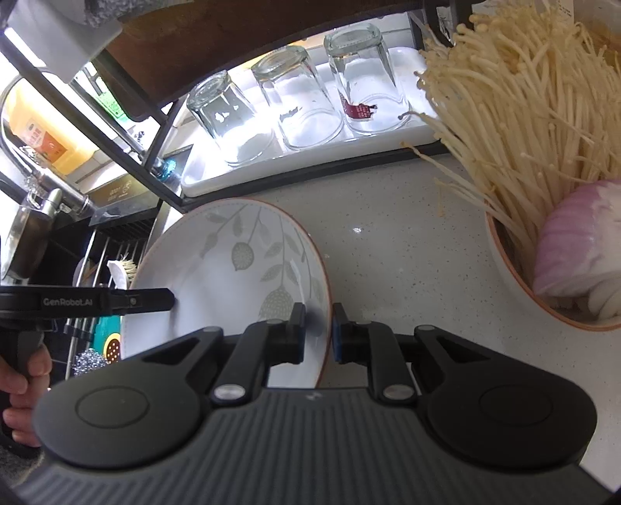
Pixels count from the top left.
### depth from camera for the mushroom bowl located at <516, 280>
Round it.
Roughly 4 in from the viewpoint.

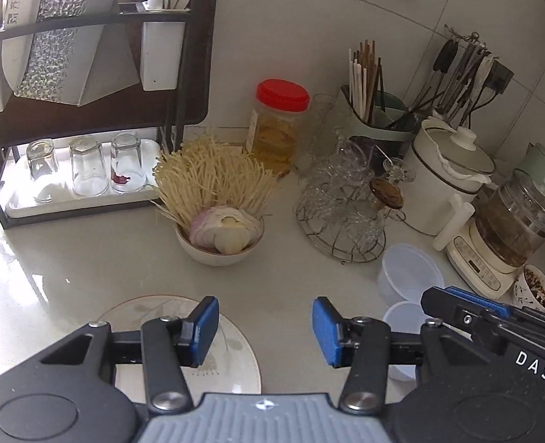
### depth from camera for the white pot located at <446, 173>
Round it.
Roughly 20 in from the viewpoint.

